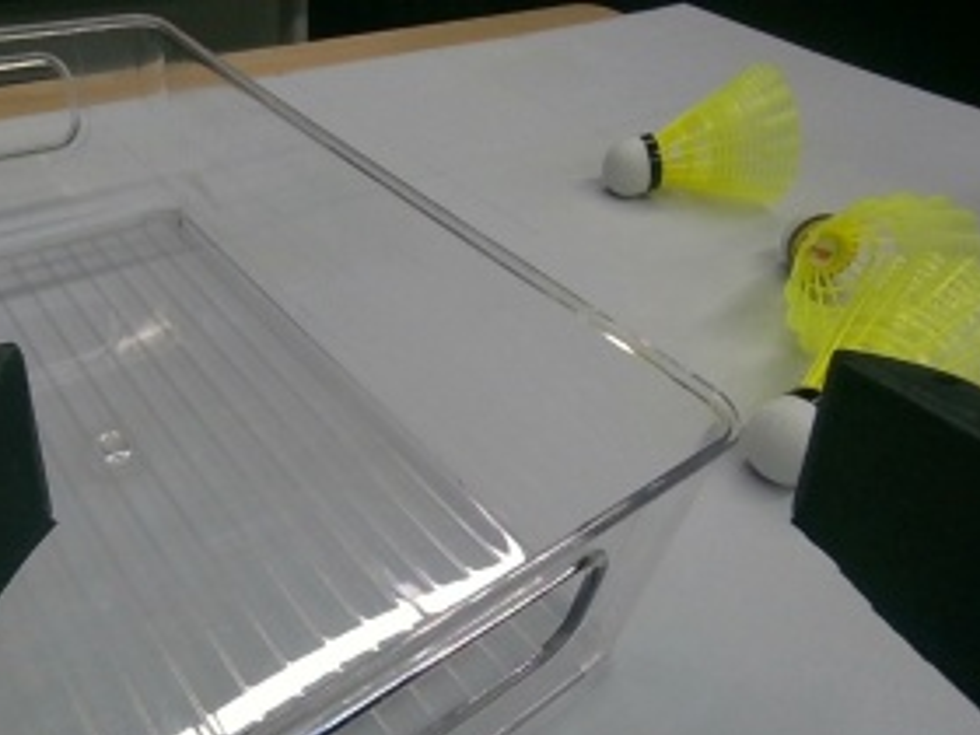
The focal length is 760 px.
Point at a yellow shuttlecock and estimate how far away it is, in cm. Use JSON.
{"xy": [726, 148], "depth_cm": 35.3}
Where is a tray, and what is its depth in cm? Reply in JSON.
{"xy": [376, 449], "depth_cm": 23.2}
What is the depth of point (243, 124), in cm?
24.1
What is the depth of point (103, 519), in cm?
20.2
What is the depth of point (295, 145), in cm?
21.9
